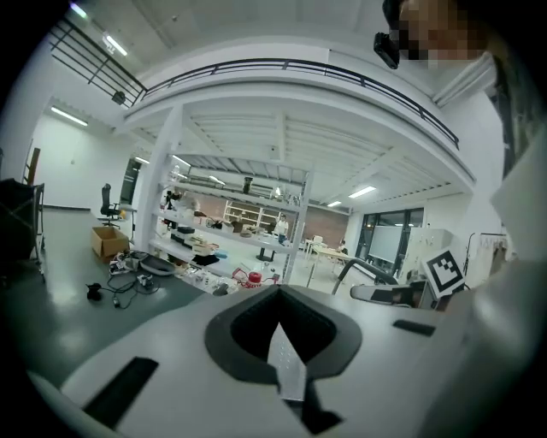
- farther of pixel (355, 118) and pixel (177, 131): pixel (177, 131)
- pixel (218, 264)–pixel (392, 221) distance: 5.4 m
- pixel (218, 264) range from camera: 1.4 m
